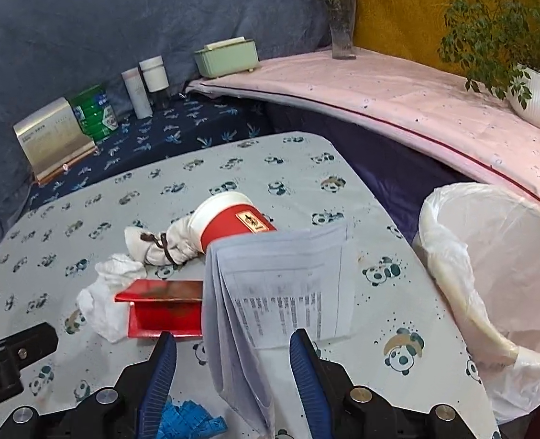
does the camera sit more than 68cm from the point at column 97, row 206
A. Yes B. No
B. No
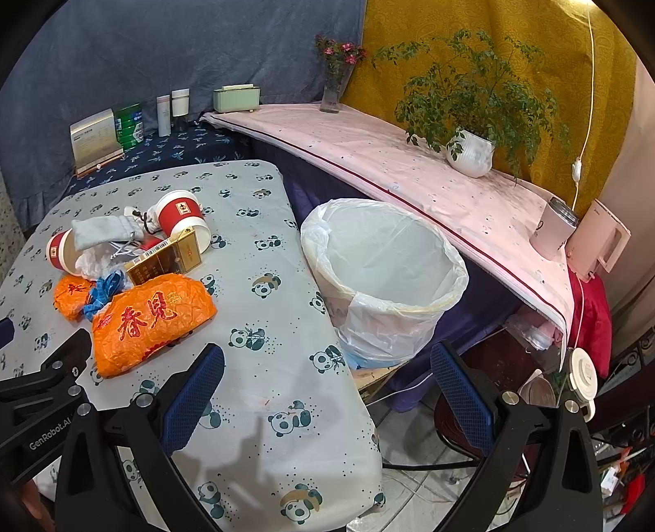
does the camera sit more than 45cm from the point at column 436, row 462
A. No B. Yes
B. Yes
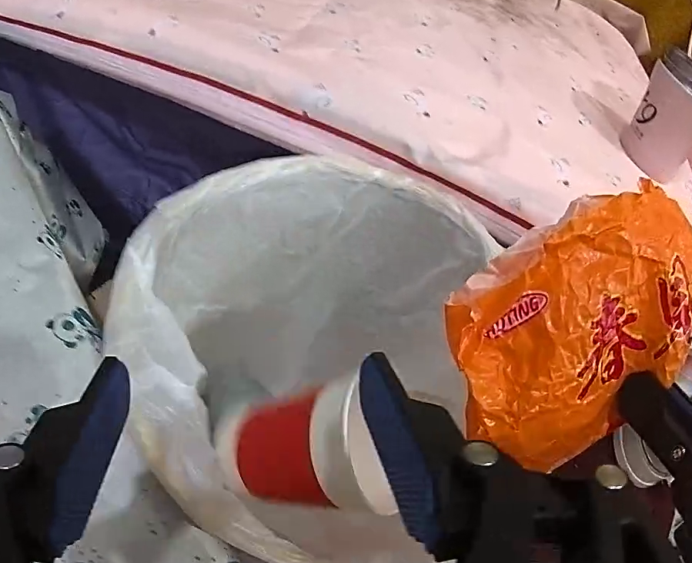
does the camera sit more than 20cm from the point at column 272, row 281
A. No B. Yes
B. Yes
